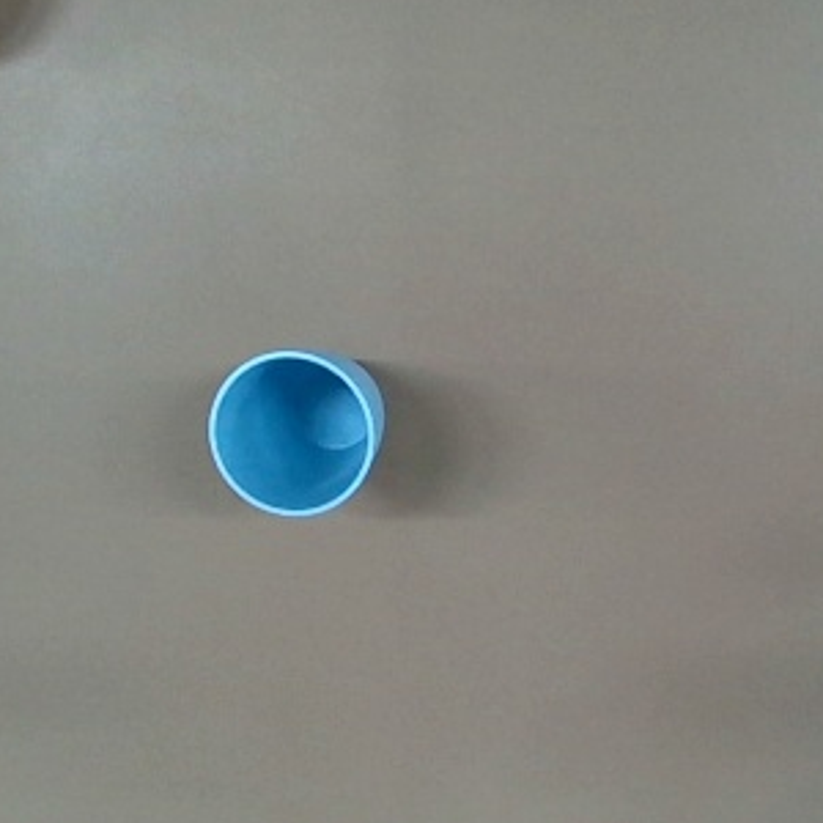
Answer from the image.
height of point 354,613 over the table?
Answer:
0.0 in
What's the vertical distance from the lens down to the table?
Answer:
23.7 in
